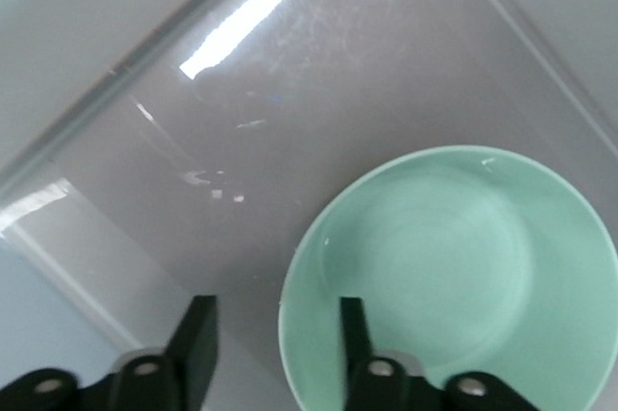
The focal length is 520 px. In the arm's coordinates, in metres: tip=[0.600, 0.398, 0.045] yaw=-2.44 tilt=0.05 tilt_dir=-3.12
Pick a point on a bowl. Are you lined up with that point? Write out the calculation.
Bowl: at (482, 264)
Going straight down, the gripper lands at: (278, 300)
Error right in the image ≈ 0.087 m
Error up in the image ≈ -0.004 m
Image right, in the arm's axes = (cos(yaw), sin(yaw)) = (cos(-2.44), sin(-2.44)) = (-0.764, -0.645)
Image up, in the arm's axes = (-sin(yaw), cos(yaw)) = (0.645, -0.764)
Move = error right × image right + error up × image up = 0.087 × (-0.764, -0.645) + (-0.004) × (0.645, -0.764) = (-0.069, -0.053) m
Goal = tip + move = (0.600, 0.398) + (-0.069, -0.053) = (0.531, 0.345) m
Distance to move = √((-0.069)² + (-0.053)²) = 0.087 m
Lined up (within 0.02 m)? 0.087 ≥ 0.02, so no
